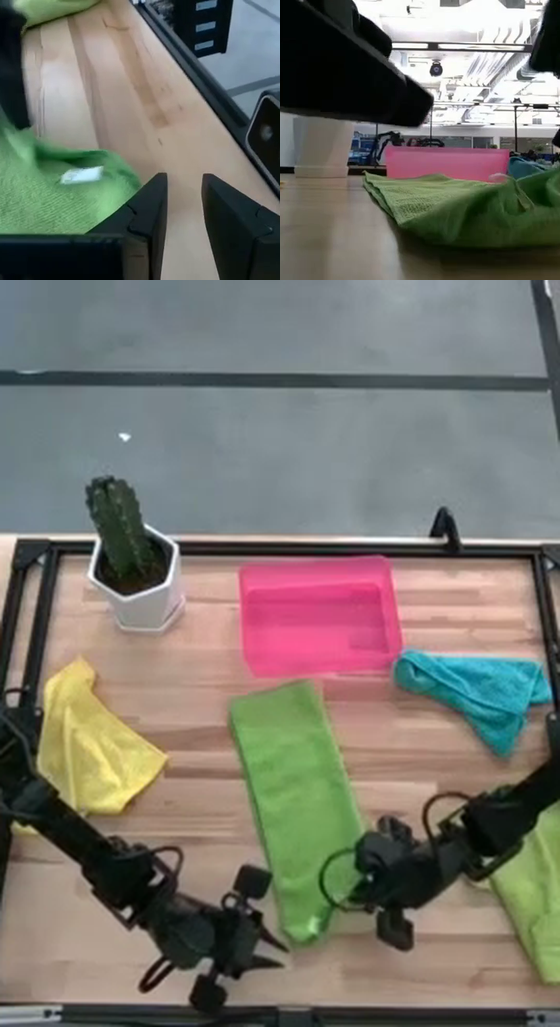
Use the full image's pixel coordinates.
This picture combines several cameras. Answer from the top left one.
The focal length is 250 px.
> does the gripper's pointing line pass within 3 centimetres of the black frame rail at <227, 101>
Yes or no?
No.
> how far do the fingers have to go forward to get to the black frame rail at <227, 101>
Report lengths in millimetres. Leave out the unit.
119
